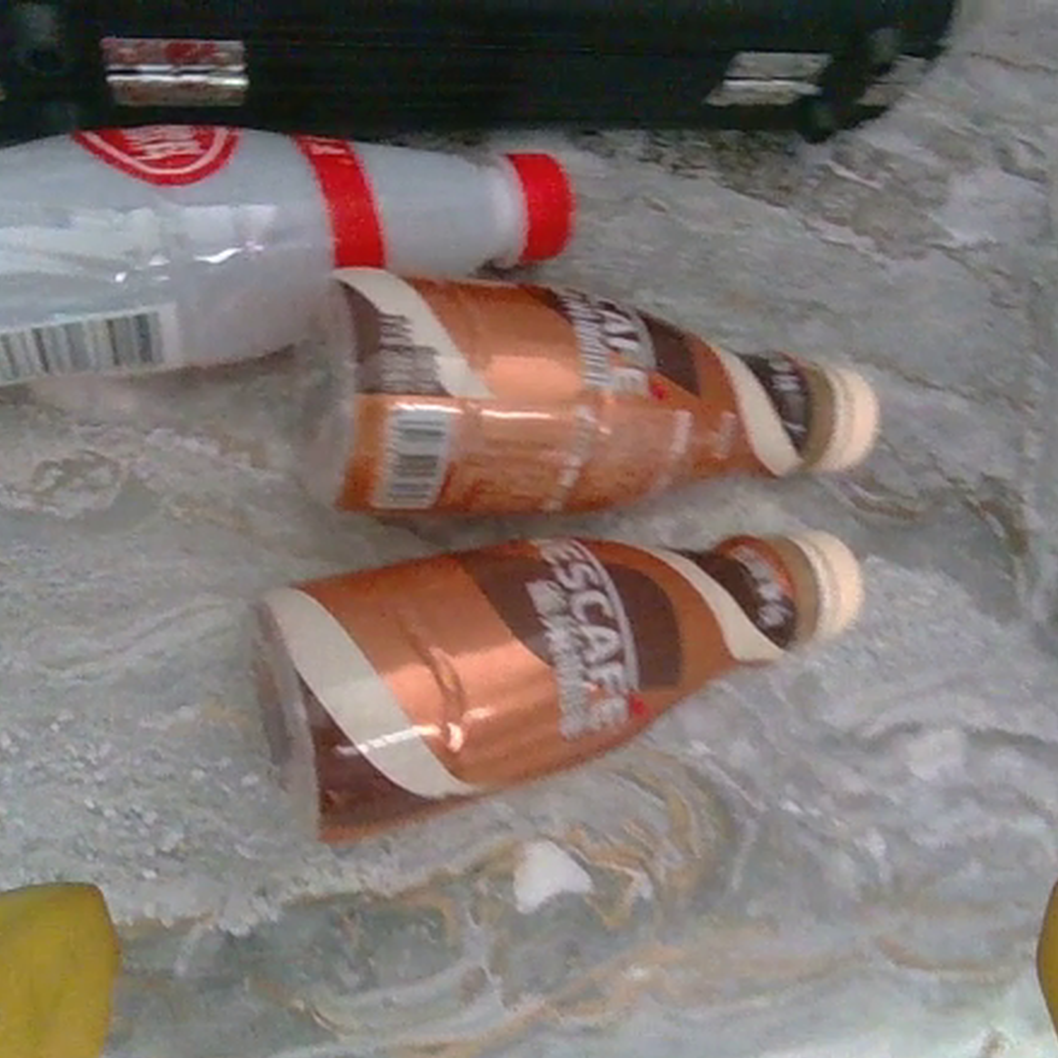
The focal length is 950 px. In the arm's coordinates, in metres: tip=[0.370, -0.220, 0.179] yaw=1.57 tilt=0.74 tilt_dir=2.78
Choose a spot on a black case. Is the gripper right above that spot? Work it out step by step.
Black case: pixel (3, 71)
Going straight down, the gripper lands at: (379, 860)
Error right in the picture ≈ -0.098 m
Error up in the picture ≈ 0.177 m
Picture right, in the arm's axes = (cos(yaw), sin(yaw)) = (cos(1.57), sin(1.57)) = (0.001, 1.000)
Picture up, in the arm's axes = (-sin(yaw), cos(yaw)) = (-1.000, 0.001)
Move = error right * picture right + error up * picture up = -0.098 * (0.001, 1.000) + 0.177 * (-1.000, 0.001) = (-0.177, -0.098) m
Goal = tip + move = (0.370, -0.220) + (-0.177, -0.098) = (0.193, -0.318) m
Length of the move = sqrt((-0.177)^2 + (-0.098)^2) = 0.202 m
Lined up (within 0.02 m)? 0.202 >= 0.02, so no
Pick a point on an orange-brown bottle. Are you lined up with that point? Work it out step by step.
Orange-brown bottle: pixel (427, 685)
Going straight down, the gripper lands at: (379, 860)
Error right in the picture ≈ 0.001 m
Error up in the picture ≈ 0.037 m
Picture right, in the arm's axes = (cos(yaw), sin(yaw)) = (cos(1.57), sin(1.57)) = (0.001, 1.000)
Picture up, in the arm's axes = (-sin(yaw), cos(yaw)) = (-1.000, 0.001)
Move = error right * picture right + error up * picture up = 0.001 * (0.001, 1.000) + 0.037 * (-1.000, 0.001) = (-0.037, 0.001) m
Goal = tip + move = (0.370, -0.220) + (-0.037, 0.001) = (0.333, -0.219) m
Length of the move = sqrt((-0.037)^2 + 0.001^2) = 0.037 m
Lined up (within 0.02 m)? 0.037 >= 0.02, so no
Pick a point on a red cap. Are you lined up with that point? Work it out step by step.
Red cap: pixel (543, 179)
Going straight down, the gripper lands at: (379, 860)
Error right in the picture ≈ 0.034 m
Error up in the picture ≈ 0.182 m
Picture right, in the arm's axes = (cos(yaw), sin(yaw)) = (cos(1.57), sin(1.57)) = (0.001, 1.000)
Picture up, in the arm's axes = (-sin(yaw), cos(yaw)) = (-1.000, 0.001)
Move = error right * picture right + error up * picture up = 0.034 * (0.001, 1.000) + 0.182 * (-1.000, 0.001) = (-0.182, 0.034) m
Goal = tip + move = (0.370, -0.220) + (-0.182, 0.034) = (0.188, -0.186) m
Length of the move = sqrt((-0.182)^2 + 0.034^2) = 0.185 m
Lined up (within 0.02 m)? 0.185 >= 0.02, so no
